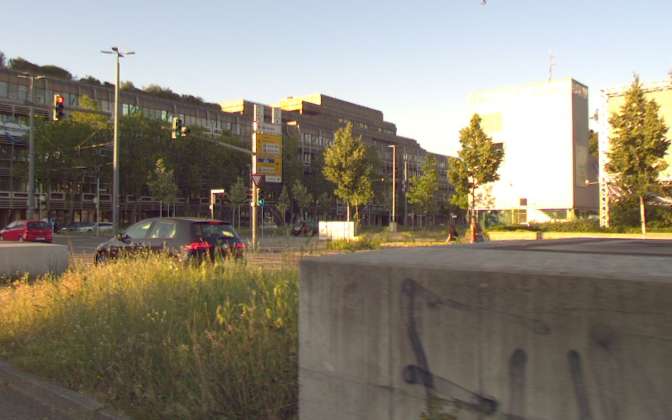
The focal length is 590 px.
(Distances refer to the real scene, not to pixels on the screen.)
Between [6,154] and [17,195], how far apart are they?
5441 millimetres

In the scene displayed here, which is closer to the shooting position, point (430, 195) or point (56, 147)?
point (430, 195)

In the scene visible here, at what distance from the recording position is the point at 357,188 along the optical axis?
32228 millimetres

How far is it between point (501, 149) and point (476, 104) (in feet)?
102

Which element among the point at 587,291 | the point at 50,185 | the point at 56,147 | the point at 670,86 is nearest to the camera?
the point at 587,291

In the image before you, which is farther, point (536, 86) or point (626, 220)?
point (536, 86)

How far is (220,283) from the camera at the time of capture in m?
7.78

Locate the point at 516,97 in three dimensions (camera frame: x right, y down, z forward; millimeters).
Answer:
(16223, -9917, 55027)

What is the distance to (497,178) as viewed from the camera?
27.4m

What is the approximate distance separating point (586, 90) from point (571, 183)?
940cm

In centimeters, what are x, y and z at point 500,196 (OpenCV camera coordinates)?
(1503, -119, 5584)

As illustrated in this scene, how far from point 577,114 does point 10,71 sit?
2688 inches

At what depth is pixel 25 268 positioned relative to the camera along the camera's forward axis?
11.6 m

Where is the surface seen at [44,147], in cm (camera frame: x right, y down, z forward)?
(-3453, -723, 6752)

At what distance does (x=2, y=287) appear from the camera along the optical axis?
10895 millimetres

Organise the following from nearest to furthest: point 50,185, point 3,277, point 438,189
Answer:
point 3,277 → point 438,189 → point 50,185

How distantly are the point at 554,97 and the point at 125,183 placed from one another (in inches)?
2097

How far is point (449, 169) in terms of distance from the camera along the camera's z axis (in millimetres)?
27383

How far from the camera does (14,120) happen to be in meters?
74.8

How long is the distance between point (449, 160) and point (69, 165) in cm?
5700

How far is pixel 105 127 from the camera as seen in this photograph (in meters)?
73.1

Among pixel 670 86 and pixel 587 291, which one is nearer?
pixel 587 291

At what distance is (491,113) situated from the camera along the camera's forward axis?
56502 mm
